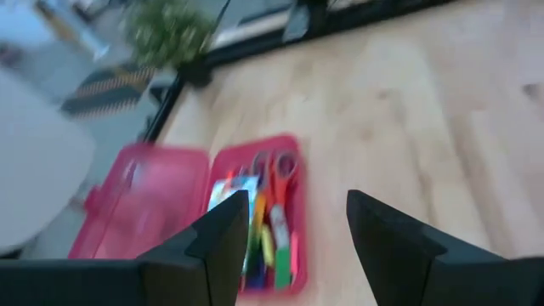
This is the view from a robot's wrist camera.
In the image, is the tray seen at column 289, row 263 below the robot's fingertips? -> yes
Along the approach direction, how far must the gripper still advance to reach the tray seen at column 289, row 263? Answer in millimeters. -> 152 millimeters
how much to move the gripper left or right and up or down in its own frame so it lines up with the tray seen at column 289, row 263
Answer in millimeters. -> right 6 millimeters, down 165 millimeters
